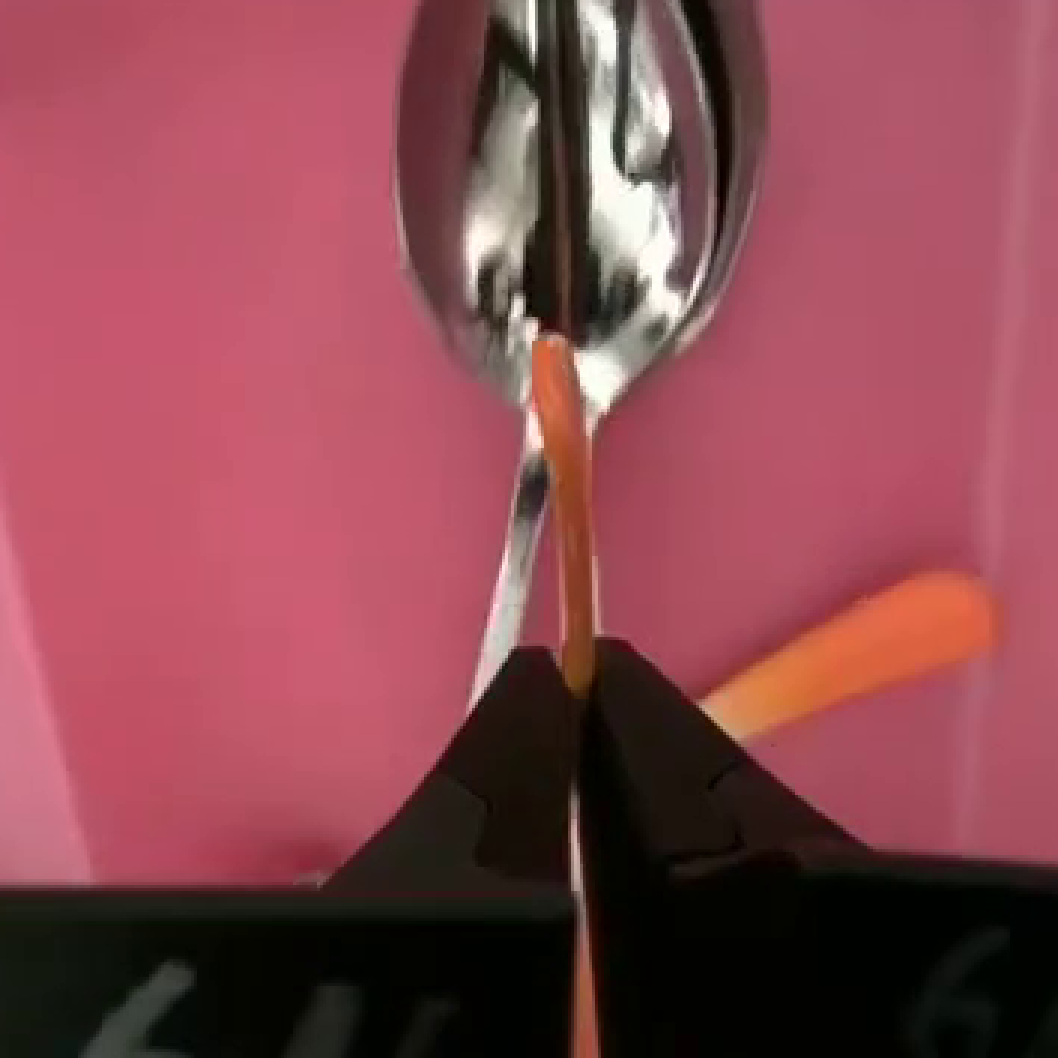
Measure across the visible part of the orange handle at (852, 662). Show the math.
Real size ~ 1.2 cm
Opposite edges: (834, 617), (864, 692)
Apparent size = sqrt((864 - 834)**2 + (692 - 617)**2) = 81 px
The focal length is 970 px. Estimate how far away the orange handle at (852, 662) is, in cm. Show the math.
Depth = focal length * real size / apparent size = 970 * 1.2 / 81 = 14.4 cm
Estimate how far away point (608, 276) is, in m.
0.117
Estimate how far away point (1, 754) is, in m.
0.197
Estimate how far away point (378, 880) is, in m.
0.058
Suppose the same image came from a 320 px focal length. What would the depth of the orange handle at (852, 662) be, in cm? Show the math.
Depth = focal length * real size / apparent size = 320 * 1.2 / 81 = 4.7 cm
